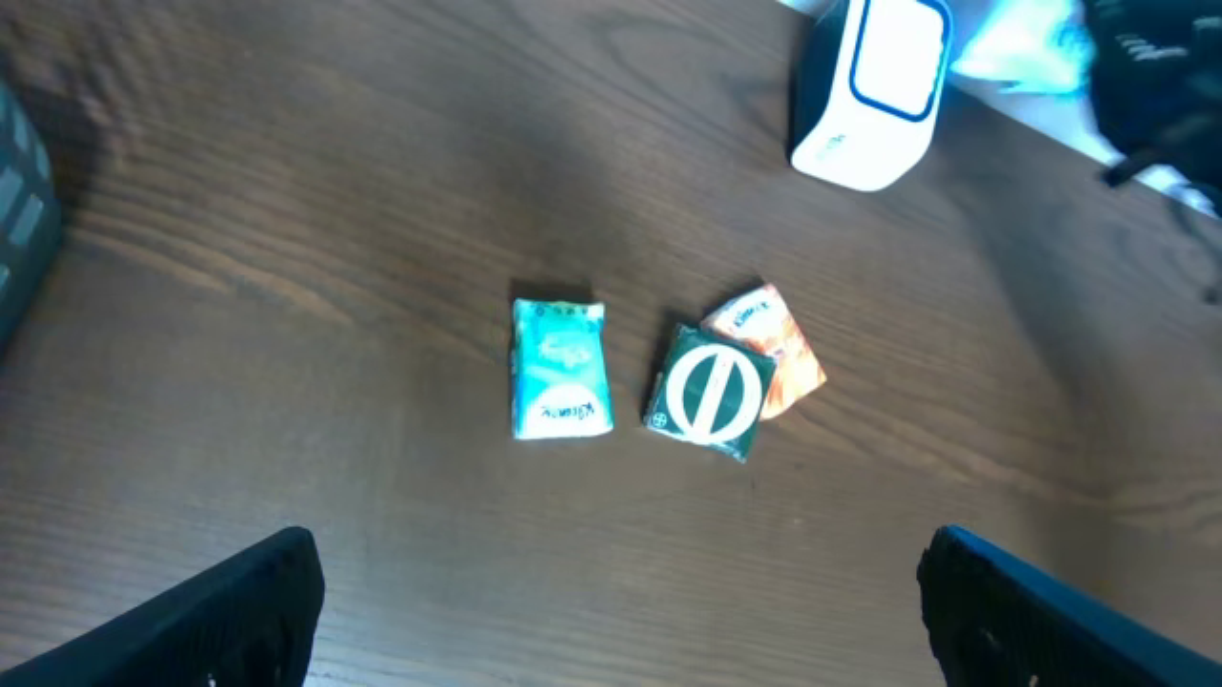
Measuring in pixels up from the bottom edge of the photo, is the white barcode scanner at a lesser height than the teal packet at (562, 392)?
A. yes
B. no
B.
A tool is carried from the white barcode scanner straight over to the teal packet at (562, 392). Does it head right or left in the picture?
A. right
B. left
B.
To place a cup beside the white barcode scanner on the side away from the teal packet at (562, 392), should it go right or left of the white barcode scanner in the image?
A. right
B. left
A.
